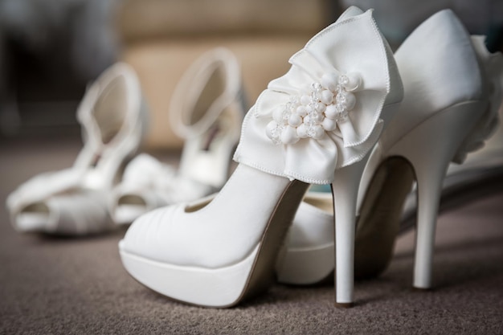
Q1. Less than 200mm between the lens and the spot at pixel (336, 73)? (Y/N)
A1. N.

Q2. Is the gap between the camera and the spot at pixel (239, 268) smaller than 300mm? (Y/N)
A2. N.

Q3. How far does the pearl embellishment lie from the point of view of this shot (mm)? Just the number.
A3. 504

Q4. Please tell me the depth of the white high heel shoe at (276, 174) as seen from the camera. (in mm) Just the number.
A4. 515

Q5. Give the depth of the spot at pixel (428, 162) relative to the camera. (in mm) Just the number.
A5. 568

